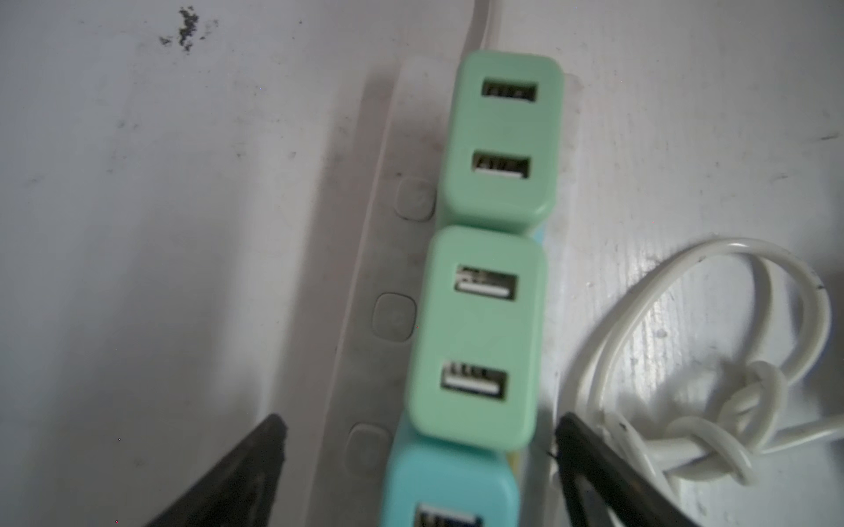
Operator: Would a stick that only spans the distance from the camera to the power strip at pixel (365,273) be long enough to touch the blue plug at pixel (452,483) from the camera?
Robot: Yes.
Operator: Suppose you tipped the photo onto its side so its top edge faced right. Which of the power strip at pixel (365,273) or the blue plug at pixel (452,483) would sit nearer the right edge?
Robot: The power strip.
